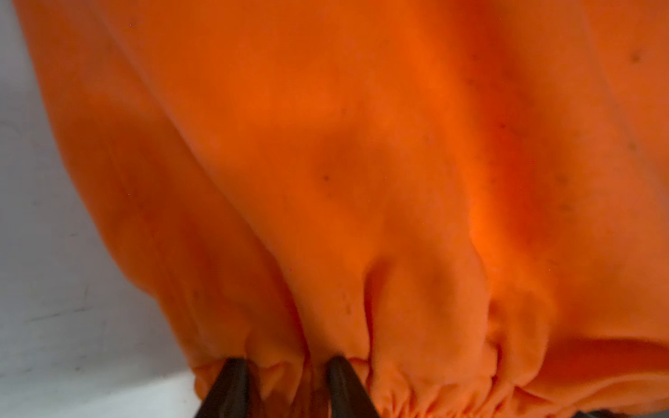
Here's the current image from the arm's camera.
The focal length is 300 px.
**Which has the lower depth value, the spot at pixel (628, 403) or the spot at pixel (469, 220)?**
spot at pixel (469, 220)

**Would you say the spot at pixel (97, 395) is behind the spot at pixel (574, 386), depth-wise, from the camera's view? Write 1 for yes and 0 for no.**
0

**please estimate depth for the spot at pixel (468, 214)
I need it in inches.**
4

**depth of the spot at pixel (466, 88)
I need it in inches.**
4

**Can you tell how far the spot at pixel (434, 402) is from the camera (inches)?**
5

